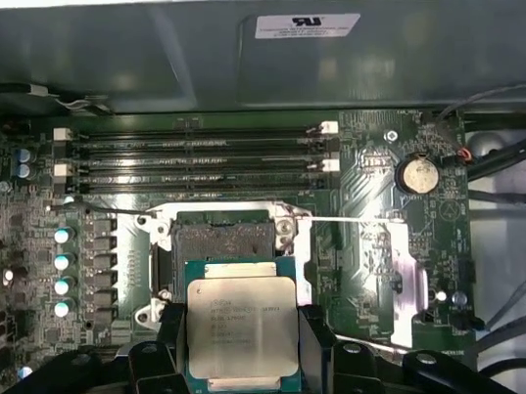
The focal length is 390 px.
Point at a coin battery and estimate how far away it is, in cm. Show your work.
Position in the image: (417, 173)
Edges: (394, 173), (439, 173)
Apparent size = 439 − 394 = 45 px
True size ≈ 2.4 cm
Distance from the camera = focal length × true size / apparent size = 390 × 2.4 / 45 = 20.8 cm
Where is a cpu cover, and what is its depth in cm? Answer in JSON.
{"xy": [398, 269], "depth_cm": 17.8}
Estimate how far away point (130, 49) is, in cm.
13.7
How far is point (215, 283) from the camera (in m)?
0.15
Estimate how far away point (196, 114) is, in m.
0.23
